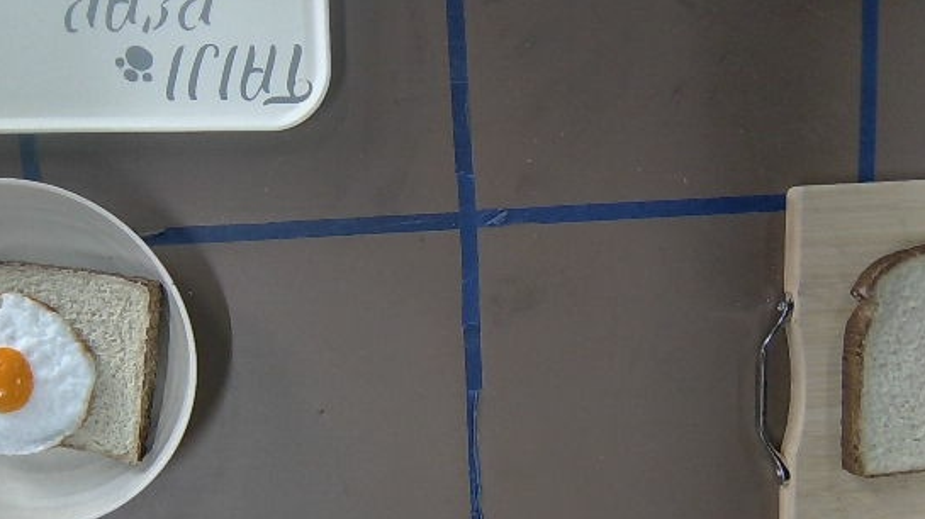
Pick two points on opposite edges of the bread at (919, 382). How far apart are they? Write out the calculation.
True size: about 13.3 cm
Opposite edges: (919, 246), (919, 470)
Size in pixels = 470 - 246 = 224 px
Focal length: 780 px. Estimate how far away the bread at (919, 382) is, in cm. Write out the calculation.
Distance = focal length * true size / size in pixels = 780 * 13.3 / 224 = 46.3 cm
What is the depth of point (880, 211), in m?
0.455
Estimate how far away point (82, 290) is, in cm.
43.7
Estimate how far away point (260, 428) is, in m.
0.474
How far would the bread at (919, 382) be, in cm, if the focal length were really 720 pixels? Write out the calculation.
Distance = focal length * true size / size in pixels = 720 * 13.3 / 224 = 42.8 cm
